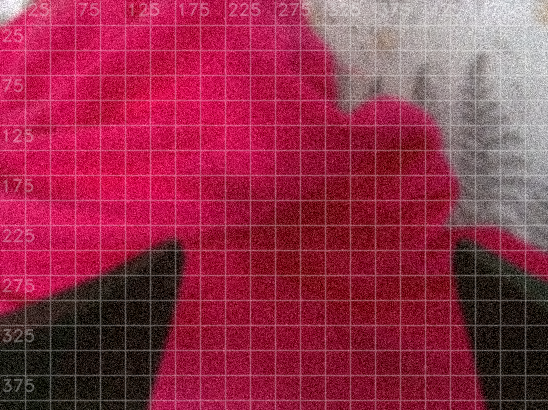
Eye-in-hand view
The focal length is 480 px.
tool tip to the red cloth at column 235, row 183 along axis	1.2 inches
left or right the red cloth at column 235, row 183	left
